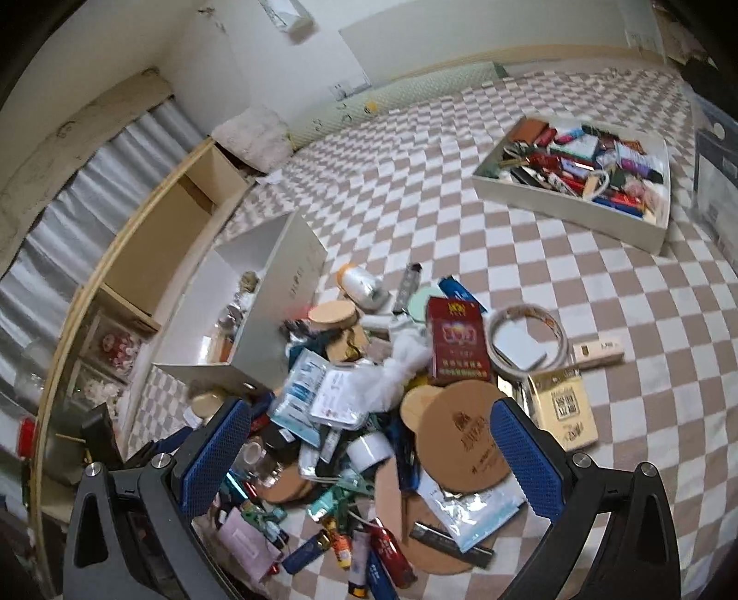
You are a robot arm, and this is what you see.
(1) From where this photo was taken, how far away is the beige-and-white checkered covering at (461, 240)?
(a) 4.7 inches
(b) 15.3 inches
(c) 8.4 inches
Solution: (b)
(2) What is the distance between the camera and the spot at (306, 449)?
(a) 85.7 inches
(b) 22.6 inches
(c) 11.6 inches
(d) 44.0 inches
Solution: (c)
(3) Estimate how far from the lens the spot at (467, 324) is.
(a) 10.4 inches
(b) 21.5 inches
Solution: (a)
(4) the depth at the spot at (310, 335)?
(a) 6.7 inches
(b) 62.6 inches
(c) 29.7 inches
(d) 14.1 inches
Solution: (d)
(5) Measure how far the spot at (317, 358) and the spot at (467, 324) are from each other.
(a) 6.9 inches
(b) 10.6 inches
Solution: (a)
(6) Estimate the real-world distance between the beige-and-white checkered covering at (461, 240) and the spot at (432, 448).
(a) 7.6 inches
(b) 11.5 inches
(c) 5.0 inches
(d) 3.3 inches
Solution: (b)
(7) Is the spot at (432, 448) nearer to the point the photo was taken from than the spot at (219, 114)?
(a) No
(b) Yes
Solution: (b)
